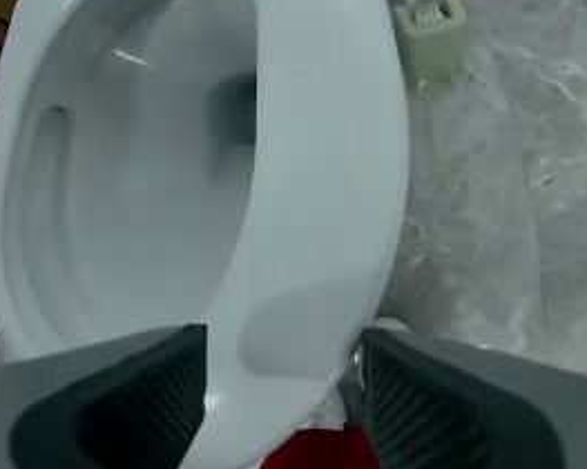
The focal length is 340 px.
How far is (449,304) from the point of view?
18.63 inches

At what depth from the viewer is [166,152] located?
0.352 meters

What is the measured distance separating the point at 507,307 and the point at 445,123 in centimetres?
28.8

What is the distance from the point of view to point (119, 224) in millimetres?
313

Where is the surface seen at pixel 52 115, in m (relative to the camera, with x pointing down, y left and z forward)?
(-0.106, 0.234, 0.267)

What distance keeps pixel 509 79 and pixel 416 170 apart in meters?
0.221

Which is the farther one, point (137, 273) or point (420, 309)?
point (420, 309)

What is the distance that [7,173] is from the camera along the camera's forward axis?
0.726ft

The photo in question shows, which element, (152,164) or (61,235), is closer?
(61,235)

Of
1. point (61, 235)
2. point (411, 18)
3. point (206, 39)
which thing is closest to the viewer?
point (61, 235)

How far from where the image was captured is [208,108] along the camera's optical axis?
0.387 meters

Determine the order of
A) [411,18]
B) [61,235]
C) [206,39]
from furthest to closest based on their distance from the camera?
1. [411,18]
2. [206,39]
3. [61,235]

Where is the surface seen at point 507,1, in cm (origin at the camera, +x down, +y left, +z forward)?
(-39.6, -39.6, 45.5)

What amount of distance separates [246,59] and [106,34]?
15.8 cm

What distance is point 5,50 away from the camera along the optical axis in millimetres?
235

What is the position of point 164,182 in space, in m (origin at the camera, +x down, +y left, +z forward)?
(-0.054, 0.141, 0.349)

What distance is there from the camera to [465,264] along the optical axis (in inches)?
18.45

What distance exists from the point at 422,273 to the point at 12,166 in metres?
0.509

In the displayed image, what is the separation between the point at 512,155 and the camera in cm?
45.1

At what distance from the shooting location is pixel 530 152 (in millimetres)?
441

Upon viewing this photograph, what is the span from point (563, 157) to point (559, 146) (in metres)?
0.018

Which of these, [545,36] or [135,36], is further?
[545,36]

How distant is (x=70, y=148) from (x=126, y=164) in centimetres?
6.0
